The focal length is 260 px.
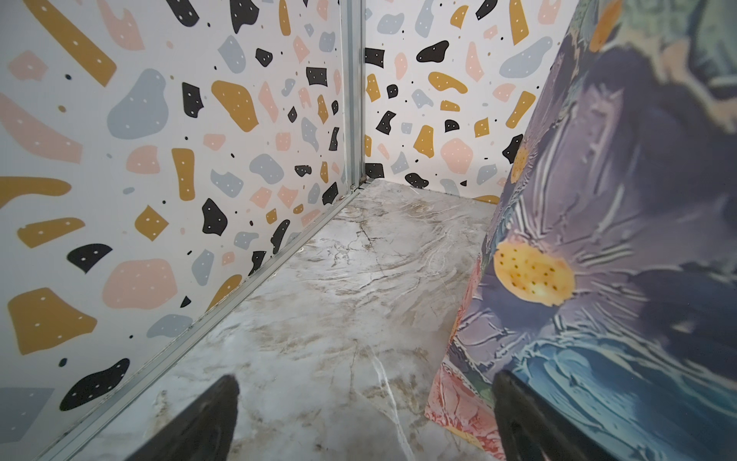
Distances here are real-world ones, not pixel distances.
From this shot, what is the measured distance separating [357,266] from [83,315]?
25.6cm

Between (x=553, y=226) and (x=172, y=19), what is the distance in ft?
1.08

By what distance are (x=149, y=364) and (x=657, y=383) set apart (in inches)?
15.07

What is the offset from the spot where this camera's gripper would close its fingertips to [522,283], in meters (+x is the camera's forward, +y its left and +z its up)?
(0.002, -0.060, 0.037)

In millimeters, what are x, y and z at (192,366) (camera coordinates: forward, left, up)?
(221, 148, -99)

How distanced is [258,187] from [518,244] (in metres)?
0.34

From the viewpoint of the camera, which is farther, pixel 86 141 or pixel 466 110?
pixel 466 110

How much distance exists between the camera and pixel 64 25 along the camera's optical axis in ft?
0.59

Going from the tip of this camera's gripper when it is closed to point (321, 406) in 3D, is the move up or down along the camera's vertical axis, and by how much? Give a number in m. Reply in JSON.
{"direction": "down", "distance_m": 0.065}

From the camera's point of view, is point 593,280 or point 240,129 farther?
point 240,129

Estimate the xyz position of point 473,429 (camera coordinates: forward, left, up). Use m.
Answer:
(0.171, -0.073, -0.116)

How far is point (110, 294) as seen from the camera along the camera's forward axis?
23.3 centimetres

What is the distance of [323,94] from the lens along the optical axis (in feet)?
1.41

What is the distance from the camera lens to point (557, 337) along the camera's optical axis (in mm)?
93

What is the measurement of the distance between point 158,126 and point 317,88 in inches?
9.77

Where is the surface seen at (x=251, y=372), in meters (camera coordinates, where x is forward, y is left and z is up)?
(0.217, 0.095, -0.102)

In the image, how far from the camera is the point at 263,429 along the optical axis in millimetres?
185

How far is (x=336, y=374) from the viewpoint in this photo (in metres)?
0.21

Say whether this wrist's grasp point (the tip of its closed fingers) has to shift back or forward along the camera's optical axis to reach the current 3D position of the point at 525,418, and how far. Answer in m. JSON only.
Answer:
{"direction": "back", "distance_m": 0.020}

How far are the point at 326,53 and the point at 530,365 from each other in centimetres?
47.2

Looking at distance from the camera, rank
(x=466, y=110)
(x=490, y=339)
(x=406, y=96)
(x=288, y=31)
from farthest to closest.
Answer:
(x=406, y=96) > (x=466, y=110) > (x=288, y=31) > (x=490, y=339)

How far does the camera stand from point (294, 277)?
30.7 cm

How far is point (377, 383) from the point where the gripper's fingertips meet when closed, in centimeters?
12.9

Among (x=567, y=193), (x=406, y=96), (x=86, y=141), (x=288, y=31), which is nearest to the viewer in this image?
(x=567, y=193)

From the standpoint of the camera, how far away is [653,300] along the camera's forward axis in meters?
0.07

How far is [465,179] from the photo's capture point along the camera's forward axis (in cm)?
49.2

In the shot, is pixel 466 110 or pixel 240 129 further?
pixel 466 110
